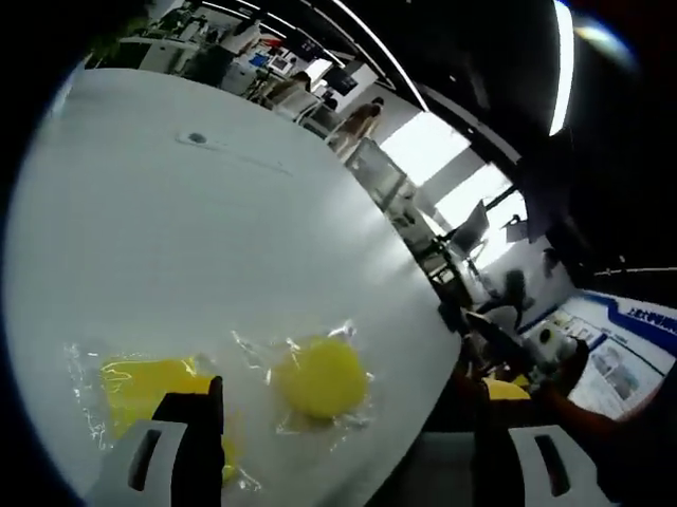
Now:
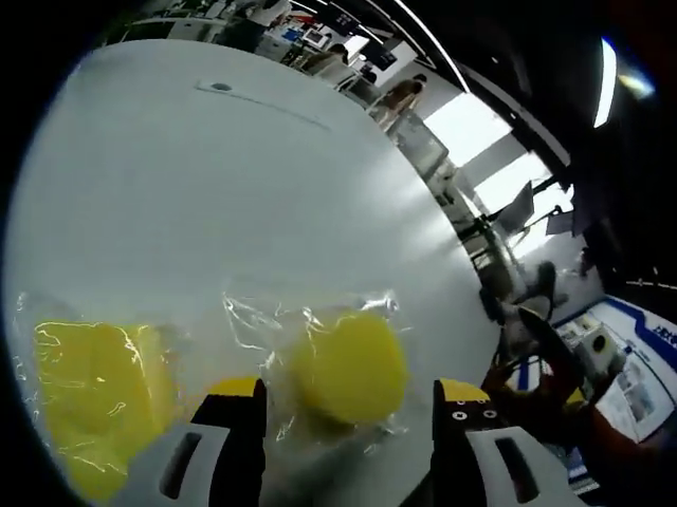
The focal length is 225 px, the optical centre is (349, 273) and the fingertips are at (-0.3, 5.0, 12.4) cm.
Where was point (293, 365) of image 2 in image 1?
[284, 379]
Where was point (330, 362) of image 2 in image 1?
[309, 375]
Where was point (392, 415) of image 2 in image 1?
[359, 410]
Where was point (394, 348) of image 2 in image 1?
[352, 363]
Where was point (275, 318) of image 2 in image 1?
[269, 347]
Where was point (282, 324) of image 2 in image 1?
[274, 351]
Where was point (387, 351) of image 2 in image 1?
[348, 366]
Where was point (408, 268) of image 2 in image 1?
[373, 291]
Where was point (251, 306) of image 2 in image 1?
[252, 339]
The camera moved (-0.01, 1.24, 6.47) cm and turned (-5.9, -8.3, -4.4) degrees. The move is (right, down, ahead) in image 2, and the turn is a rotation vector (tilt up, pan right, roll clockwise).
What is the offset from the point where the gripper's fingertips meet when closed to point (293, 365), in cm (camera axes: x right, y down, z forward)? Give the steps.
Same point in image 1: (284, 379)
Lens distortion: too large to triangulate
Depth ~ 13.2 cm
Right of the camera ~ -3.6 cm
Down from the camera ~ 5.9 cm
Offset = (right, down, depth) - fingertips = (-3.6, 5.9, 13.2) - (-0.3, 5.0, 12.4) = (-3.3, 0.9, 0.8) cm
Between the fingers? maybe
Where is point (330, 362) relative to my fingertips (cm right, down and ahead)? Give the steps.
Same point in image 1: (309, 375)
Lens distortion: too large to triangulate
Depth ~ 11.6 cm
Right of the camera ~ -1.1 cm
Down from the camera ~ 4.9 cm
Offset = (right, down, depth) - fingertips = (-1.1, 4.9, 11.6) - (-0.3, 5.0, 12.4) = (-0.8, -0.1, -0.8) cm
Between the fingers? yes
